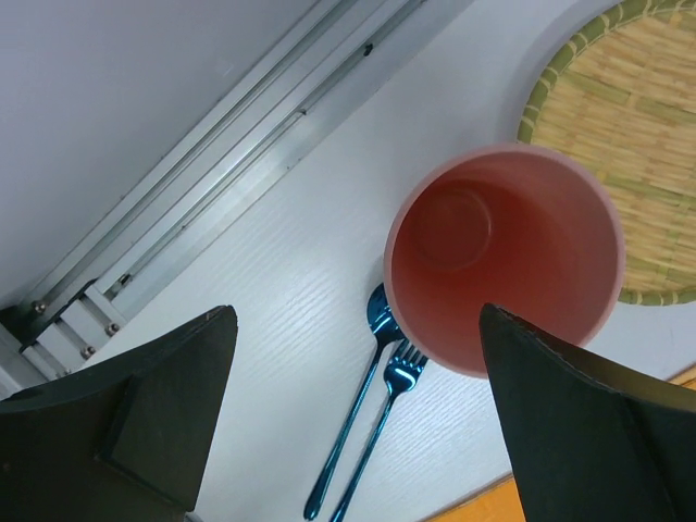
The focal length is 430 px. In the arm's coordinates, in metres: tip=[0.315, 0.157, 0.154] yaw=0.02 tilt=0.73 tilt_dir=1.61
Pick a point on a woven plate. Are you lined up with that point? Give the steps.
Woven plate: at (612, 103)
Spot straight below the gripper: (363, 260)
Error right in the picture: about 0.153 m
Error up in the picture: about 0.097 m
Picture right, in the arm's axes = (cos(yaw), sin(yaw)) = (cos(0.02), sin(0.02)) = (1.000, 0.020)
Picture up, in the arm's axes = (-sin(yaw), cos(yaw)) = (-0.020, 1.000)
Move = error right * picture right + error up * picture up = 0.153 * (1.000, 0.020) + 0.097 * (-0.020, 1.000) = (0.151, 0.100) m
Target = tip + move = (0.315, 0.157) + (0.151, 0.100) = (0.466, 0.257) m
Length of the move = sqrt(0.151^2 + 0.100^2) = 0.181 m
Lined up (within 0.02 m)? 0.181 >= 0.02, so no
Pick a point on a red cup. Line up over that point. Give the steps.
Red cup: at (511, 227)
Spot straight below the gripper: (363, 260)
Error right in the picture: about 0.085 m
Error up in the picture: about 0.023 m
Picture right, in the arm's axes = (cos(yaw), sin(yaw)) = (cos(0.02), sin(0.02)) = (1.000, 0.020)
Picture up, in the arm's axes = (-sin(yaw), cos(yaw)) = (-0.020, 1.000)
Move = error right * picture right + error up * picture up = 0.085 * (1.000, 0.020) + 0.023 * (-0.020, 1.000) = (0.085, 0.025) m
Target = tip + move = (0.315, 0.157) + (0.085, 0.025) = (0.400, 0.182) m
Length of the move = sqrt(0.085^2 + 0.025^2) = 0.089 m
Lined up to begin with (within 0.02 m)? 0.089 >= 0.02, so no
